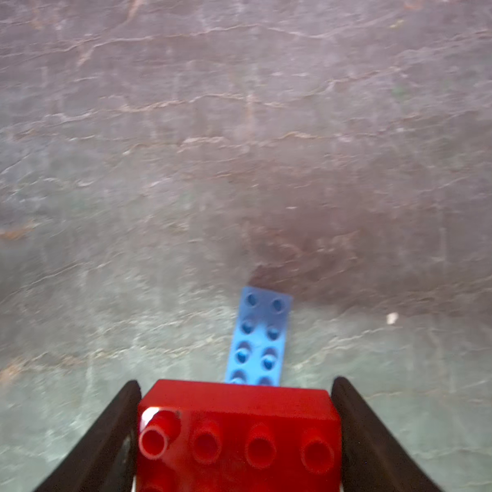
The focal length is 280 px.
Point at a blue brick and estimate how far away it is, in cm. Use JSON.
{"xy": [265, 306], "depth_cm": 17.4}
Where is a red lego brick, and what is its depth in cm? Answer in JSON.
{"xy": [224, 438], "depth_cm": 7.5}
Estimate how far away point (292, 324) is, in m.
0.189
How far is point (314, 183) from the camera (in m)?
0.211
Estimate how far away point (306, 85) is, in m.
0.231
